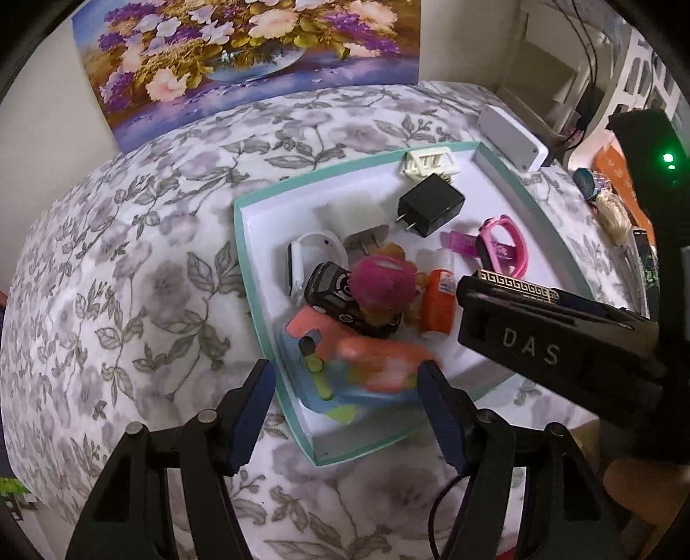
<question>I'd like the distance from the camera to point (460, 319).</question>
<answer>20.0 centimetres</answer>
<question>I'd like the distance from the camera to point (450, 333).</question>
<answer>19.5 centimetres</answer>
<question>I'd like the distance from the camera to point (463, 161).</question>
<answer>26.8 centimetres</answer>
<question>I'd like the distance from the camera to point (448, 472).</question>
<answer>15.7 centimetres</answer>
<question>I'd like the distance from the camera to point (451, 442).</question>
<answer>7.6 centimetres</answer>
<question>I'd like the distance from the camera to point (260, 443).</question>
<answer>17.0 centimetres</answer>
